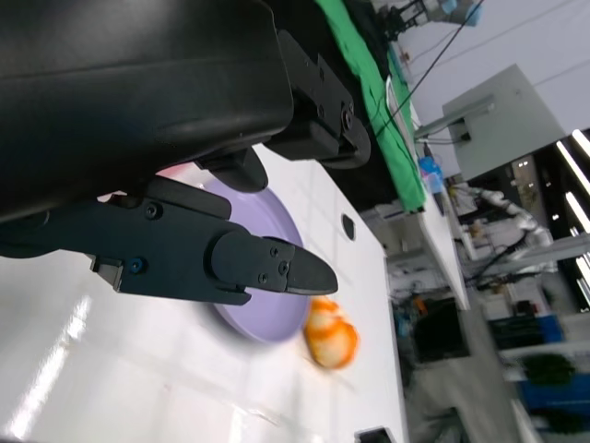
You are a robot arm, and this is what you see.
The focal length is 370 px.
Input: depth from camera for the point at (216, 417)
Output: Approximately 31.8 centimetres.
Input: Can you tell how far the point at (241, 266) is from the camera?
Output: About 10.6 centimetres.
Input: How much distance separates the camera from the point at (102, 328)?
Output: The point at (102, 328) sits about 25.5 centimetres away.
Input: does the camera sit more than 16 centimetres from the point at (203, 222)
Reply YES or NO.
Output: NO
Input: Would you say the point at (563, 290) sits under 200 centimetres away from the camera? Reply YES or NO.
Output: NO
